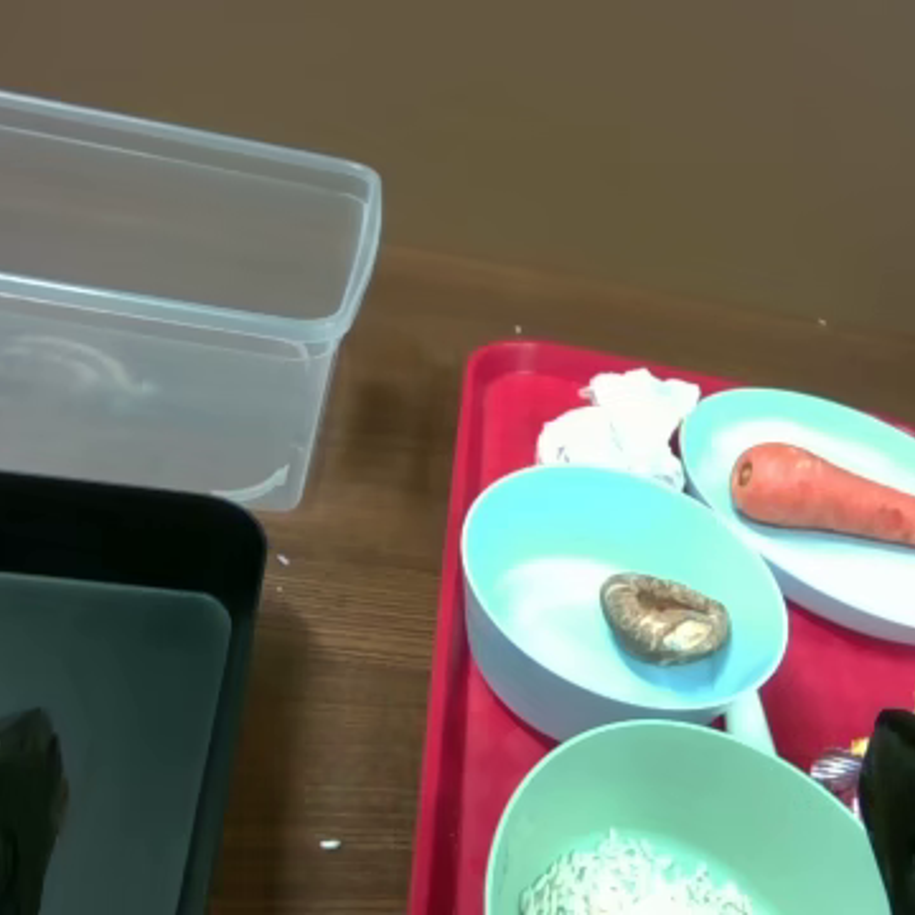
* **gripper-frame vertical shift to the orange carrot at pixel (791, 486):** down: 10.8 centimeters
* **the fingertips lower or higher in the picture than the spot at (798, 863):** higher
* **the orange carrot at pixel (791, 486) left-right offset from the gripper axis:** right: 15.1 centimeters
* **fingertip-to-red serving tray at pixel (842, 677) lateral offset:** right: 15.6 centimeters
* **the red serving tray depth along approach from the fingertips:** 19.6 centimeters
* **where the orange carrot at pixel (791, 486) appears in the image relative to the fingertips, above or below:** above
